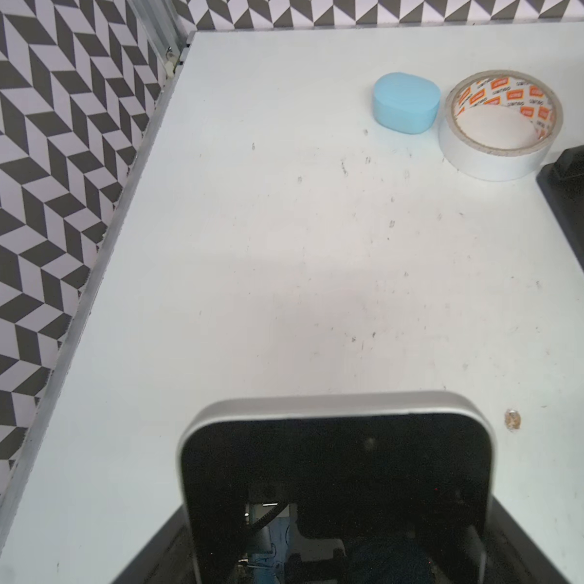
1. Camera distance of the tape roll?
11.6 inches
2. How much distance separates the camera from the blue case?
11.4 inches
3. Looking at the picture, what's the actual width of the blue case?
2.3 inches
